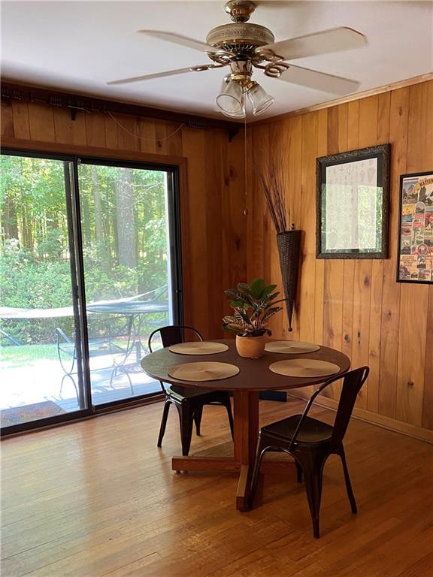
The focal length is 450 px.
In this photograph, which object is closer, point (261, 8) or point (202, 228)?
point (261, 8)

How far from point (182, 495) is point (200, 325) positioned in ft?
6.26

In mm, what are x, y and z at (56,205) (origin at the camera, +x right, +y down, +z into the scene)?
(-1211, -627, 3404)

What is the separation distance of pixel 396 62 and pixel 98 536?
3075 millimetres

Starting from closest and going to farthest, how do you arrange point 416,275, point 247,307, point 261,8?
point 261,8 → point 247,307 → point 416,275

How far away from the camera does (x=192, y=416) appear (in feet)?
9.19

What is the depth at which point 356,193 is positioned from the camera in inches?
136

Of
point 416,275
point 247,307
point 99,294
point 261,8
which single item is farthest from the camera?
point 99,294

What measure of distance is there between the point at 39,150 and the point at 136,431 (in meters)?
2.17

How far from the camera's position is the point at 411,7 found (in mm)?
2021

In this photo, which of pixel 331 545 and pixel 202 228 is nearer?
pixel 331 545

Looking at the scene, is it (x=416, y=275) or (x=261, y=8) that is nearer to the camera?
(x=261, y=8)

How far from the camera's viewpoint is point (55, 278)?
3.44 meters

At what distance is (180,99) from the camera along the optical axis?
11.4 ft

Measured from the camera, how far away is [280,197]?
409 cm

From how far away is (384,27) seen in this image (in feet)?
7.29

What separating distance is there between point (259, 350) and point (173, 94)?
2.02 metres

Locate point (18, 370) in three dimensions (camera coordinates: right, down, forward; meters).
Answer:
(-1.48, 0.61, 3.36)

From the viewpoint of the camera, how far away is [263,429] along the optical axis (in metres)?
2.32

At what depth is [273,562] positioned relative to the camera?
6.41 feet

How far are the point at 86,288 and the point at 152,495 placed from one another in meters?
1.74

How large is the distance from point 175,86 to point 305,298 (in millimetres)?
2019

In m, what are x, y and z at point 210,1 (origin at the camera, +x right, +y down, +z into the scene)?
(-0.02, -1.24, 1.95)
